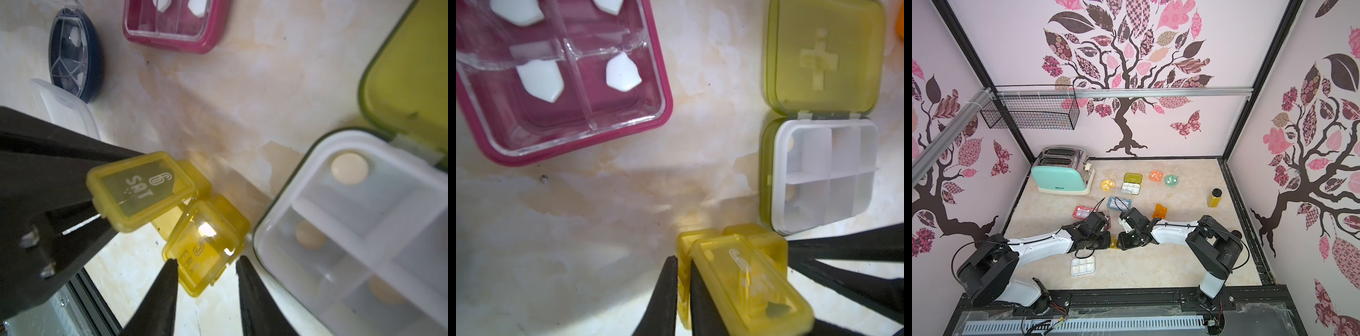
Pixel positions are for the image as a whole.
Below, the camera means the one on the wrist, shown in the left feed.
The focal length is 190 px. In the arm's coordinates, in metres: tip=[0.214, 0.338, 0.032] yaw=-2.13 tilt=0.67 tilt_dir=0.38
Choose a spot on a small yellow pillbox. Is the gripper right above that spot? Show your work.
Small yellow pillbox: pixel (204, 253)
Where the gripper would land: (209, 271)
Offset right in the picture ~ -0.001 m
Offset up in the picture ~ 0.010 m
Picture right, in the arm's axes = (cos(yaw), sin(yaw)) = (cos(-2.13), sin(-2.13)) = (-0.531, -0.848)
Picture up, in the arm's axes = (-sin(yaw), cos(yaw)) = (0.848, -0.531)
Move = offset right * picture right + offset up * picture up = -0.001 * (-0.531, -0.848) + 0.010 * (0.848, -0.531) = (0.009, -0.004) m
Target = tip + move = (0.214, 0.338) + (0.009, -0.004) = (0.223, 0.334) m
Distance to move = sqrt(0.009**2 + (-0.004)**2) = 0.010 m
Lined up (within 0.02 m)? 0.010 < 0.02, so yes
